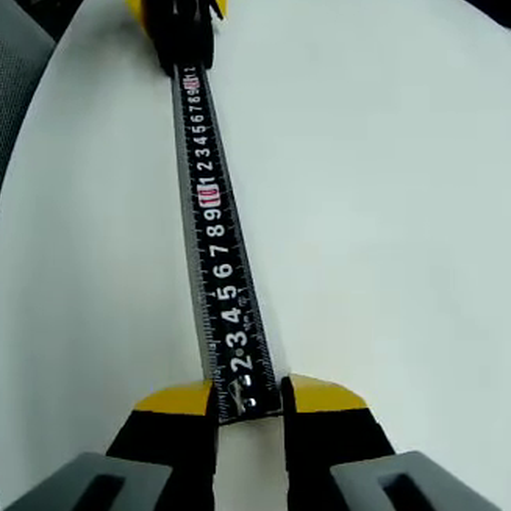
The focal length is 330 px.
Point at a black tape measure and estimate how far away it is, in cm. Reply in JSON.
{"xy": [225, 308], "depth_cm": 13.3}
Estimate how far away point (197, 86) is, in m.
0.21
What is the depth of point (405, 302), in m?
0.14
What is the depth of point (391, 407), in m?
0.11
